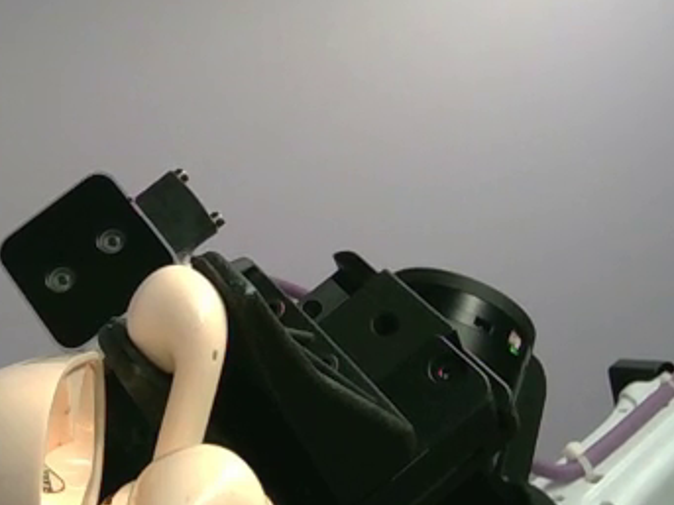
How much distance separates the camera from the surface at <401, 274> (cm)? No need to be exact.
~31 cm.

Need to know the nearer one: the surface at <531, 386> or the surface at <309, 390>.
The surface at <309, 390>.

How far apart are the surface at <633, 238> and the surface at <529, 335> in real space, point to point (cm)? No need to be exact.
~46 cm.

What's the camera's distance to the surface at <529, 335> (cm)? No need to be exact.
~30 cm.

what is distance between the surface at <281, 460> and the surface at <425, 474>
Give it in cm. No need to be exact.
~4 cm.

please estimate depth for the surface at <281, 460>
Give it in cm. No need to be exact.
~18 cm.

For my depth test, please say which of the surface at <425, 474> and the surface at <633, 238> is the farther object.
The surface at <633, 238>.

